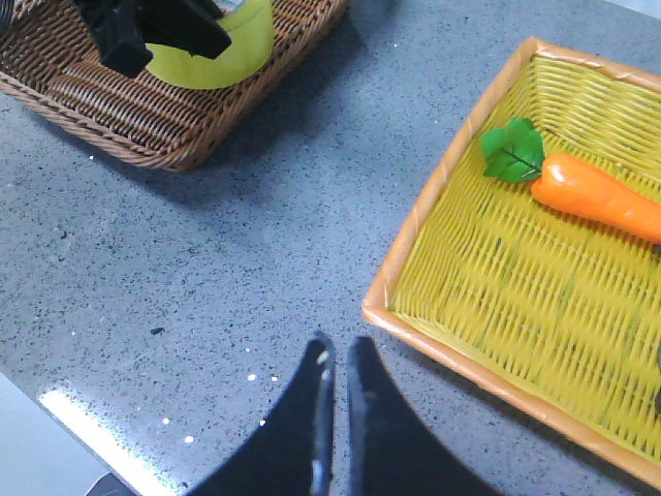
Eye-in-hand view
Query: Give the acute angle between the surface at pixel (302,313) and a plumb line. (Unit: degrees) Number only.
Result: 90
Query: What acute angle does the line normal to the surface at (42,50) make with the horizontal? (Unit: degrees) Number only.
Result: 20
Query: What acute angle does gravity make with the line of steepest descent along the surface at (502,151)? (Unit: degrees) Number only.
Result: 18
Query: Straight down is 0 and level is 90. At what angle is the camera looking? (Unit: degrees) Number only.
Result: 30
